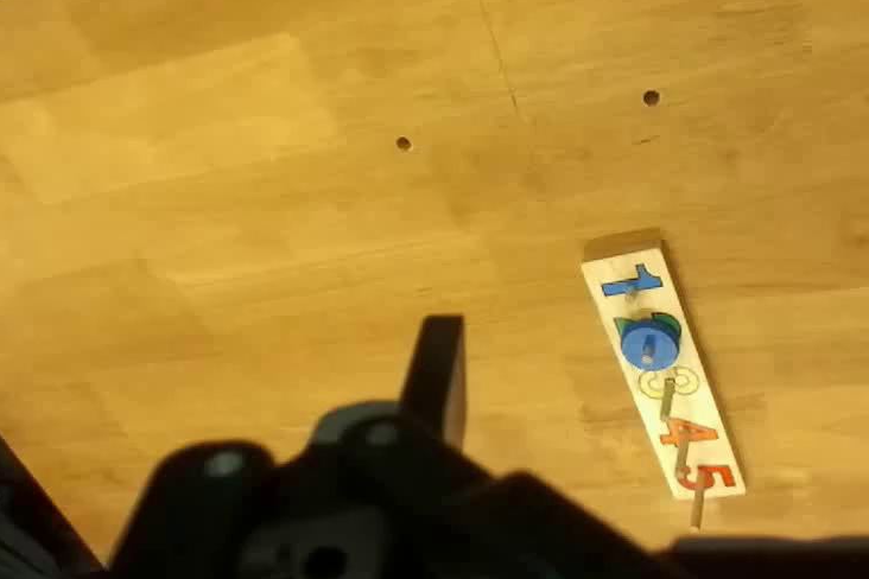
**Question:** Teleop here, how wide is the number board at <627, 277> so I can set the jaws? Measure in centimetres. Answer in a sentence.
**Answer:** The physical width of the number board at <627, 277> comes out to 5.5 centimeters.

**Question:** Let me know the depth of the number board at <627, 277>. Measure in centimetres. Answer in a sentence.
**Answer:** The number board at <627, 277> has a depth from the camera of 54.7 centimeters.

